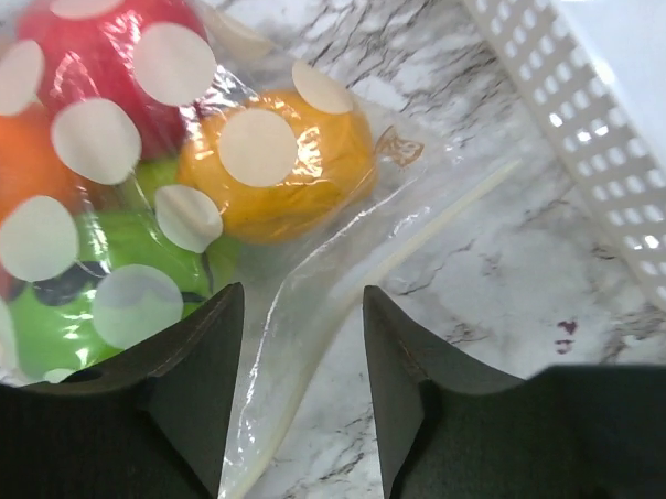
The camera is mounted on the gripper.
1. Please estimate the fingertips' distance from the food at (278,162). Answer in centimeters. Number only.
5.1
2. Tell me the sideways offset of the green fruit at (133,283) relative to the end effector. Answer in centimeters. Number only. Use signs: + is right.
-5.6
